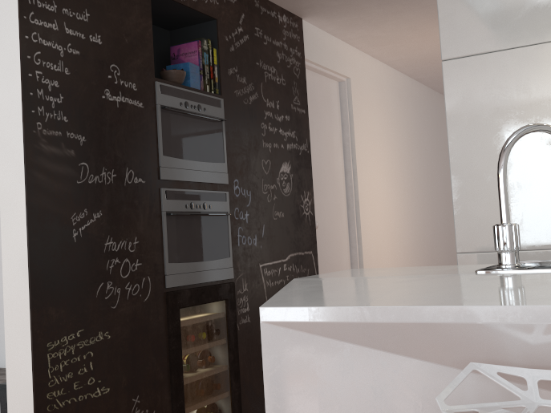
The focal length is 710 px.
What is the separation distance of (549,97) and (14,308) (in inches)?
94.7

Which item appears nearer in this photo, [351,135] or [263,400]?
[263,400]

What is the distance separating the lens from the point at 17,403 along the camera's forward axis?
2.60 m

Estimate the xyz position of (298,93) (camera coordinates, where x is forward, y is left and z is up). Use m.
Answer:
(4.67, -0.15, 0.74)

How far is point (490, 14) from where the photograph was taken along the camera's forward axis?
3289mm

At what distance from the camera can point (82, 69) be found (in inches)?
114

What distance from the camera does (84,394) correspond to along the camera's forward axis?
277 centimetres

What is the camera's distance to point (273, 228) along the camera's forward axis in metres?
4.23

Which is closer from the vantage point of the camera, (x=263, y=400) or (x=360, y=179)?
(x=263, y=400)

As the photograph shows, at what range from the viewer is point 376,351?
1560 mm

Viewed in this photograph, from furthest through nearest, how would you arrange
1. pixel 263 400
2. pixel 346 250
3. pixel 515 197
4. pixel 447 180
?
pixel 447 180, pixel 346 250, pixel 263 400, pixel 515 197

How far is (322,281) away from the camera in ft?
6.63

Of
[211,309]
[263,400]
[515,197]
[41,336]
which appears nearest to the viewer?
[41,336]

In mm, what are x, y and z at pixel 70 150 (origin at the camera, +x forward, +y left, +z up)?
(2802, 812, 223)

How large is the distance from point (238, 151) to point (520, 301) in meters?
2.65

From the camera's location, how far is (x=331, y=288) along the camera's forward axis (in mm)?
1866

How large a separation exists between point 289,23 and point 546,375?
362 centimetres

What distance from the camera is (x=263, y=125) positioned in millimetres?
4214

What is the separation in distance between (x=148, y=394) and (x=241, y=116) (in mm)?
1630

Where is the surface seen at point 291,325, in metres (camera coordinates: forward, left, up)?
(1.62, -0.04, -0.27)

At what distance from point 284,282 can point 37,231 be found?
6.41ft

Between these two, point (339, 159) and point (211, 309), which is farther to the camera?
point (339, 159)

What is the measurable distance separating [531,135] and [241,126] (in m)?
1.55
